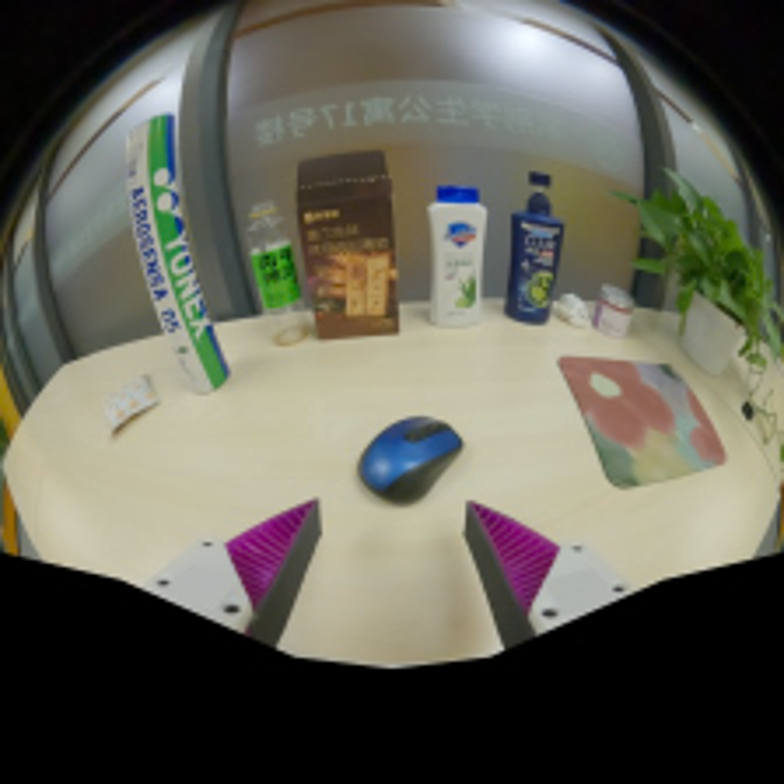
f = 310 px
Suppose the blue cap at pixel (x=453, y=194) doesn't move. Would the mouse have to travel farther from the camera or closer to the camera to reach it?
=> Farther
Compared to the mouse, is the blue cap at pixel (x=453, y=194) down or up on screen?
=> Up
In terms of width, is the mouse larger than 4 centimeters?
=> Yes
